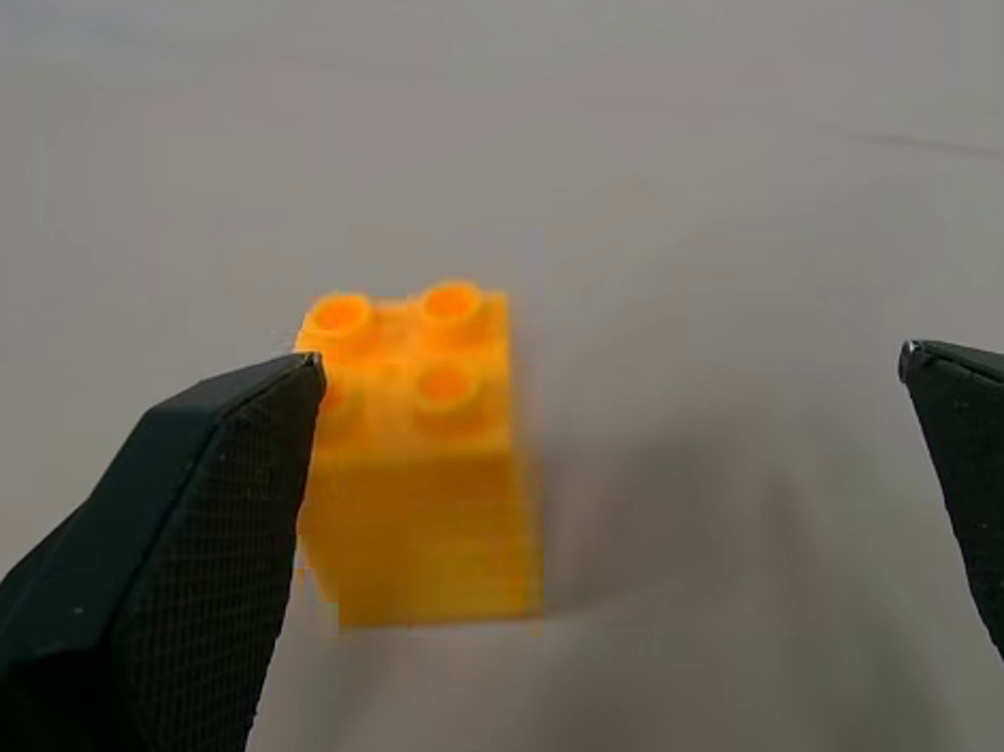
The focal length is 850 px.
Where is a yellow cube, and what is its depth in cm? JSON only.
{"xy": [418, 450], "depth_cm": 10.6}
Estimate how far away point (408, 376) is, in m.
0.113
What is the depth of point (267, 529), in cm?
8.3
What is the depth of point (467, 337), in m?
0.119
